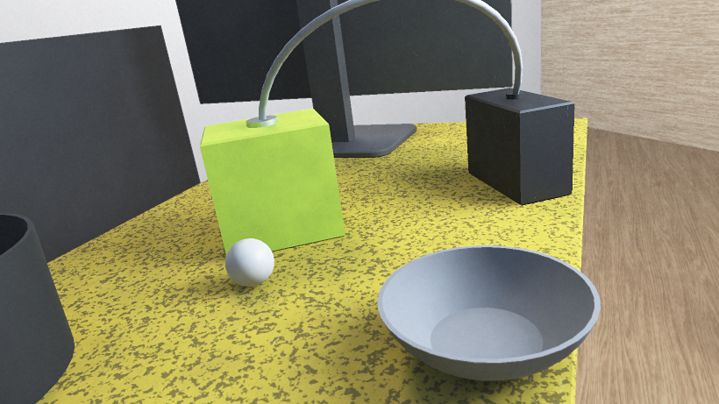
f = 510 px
What distance separates the monitor near (343, 50) from the bowl near (488, 310)?
(A) 21 in
(B) 64 in
(C) 37 in
(A)
What's the camera's distance to the bowl near (488, 310)?
(A) 8 in
(B) 14 in
(B)
Which is the closer of the two, the spot at pixel (218, 83) or the monitor near (343, 50)?
(A) the spot at pixel (218, 83)
(B) the monitor near (343, 50)
(B)
checking depth order, the ball near (249, 262) or the spot at pixel (37, 403) nearer the camera?
(A) the spot at pixel (37, 403)
(B) the ball near (249, 262)
(A)
What's the z-distance of the spot at pixel (410, 311) from the camera?
(A) 13 in
(B) 8 in
(C) 22 in
(D) 5 in
(A)
Say the depth of the spot at pixel (266, 205).
(A) 13 in
(B) 18 in
(B)
